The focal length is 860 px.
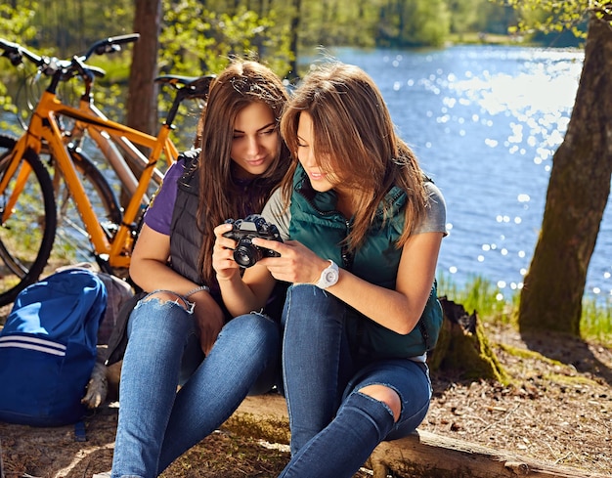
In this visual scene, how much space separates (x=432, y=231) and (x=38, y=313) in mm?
1439

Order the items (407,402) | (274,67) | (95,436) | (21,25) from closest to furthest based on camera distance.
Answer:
1. (407,402)
2. (95,436)
3. (21,25)
4. (274,67)

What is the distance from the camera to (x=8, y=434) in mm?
2805

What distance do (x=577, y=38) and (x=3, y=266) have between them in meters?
3.88

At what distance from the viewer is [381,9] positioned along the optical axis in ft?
120

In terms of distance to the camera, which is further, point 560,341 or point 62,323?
point 560,341

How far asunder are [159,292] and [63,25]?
16.6m

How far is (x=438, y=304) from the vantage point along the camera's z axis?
7.97ft

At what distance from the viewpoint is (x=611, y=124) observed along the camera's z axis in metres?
4.64

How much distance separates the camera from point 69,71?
3.92 m

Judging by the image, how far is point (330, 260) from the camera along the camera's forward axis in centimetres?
229

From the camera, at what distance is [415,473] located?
254cm

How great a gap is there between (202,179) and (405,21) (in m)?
37.4

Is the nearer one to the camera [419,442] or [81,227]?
[419,442]

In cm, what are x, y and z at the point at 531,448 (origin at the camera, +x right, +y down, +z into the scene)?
(78, 72, 295)

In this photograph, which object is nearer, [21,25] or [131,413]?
[131,413]

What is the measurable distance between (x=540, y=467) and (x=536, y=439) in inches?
26.8

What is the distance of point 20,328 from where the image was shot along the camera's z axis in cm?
287

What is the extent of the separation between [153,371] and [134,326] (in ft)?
0.57

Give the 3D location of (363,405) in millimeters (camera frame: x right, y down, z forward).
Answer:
(143, 417, 2150)

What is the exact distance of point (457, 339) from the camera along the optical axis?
148 inches

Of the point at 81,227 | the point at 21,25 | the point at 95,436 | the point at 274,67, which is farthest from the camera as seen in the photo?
the point at 274,67

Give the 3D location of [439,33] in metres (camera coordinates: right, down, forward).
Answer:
(6.08, -9.35, 39.06)
